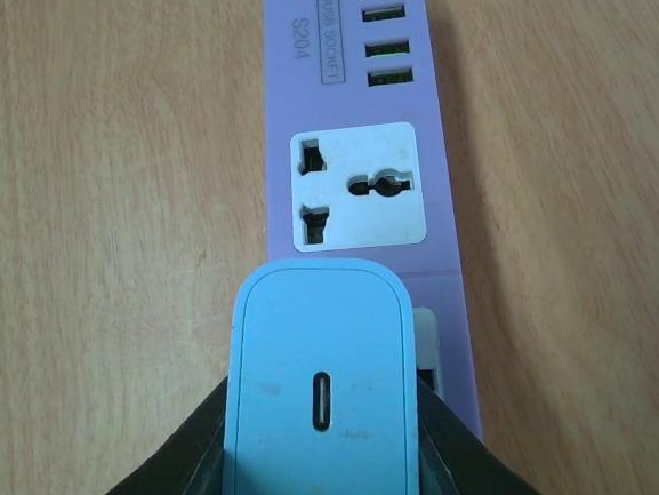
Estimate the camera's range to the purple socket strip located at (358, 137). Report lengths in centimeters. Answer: 12.1 centimeters
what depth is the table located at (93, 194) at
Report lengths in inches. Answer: 6.3 inches
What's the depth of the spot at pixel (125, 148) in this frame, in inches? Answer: 6.5 inches
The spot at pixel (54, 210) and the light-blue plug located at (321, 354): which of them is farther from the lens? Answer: the spot at pixel (54, 210)
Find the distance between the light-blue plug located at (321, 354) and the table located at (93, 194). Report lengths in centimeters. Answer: 13.2 centimeters
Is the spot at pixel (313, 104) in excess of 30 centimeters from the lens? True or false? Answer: false
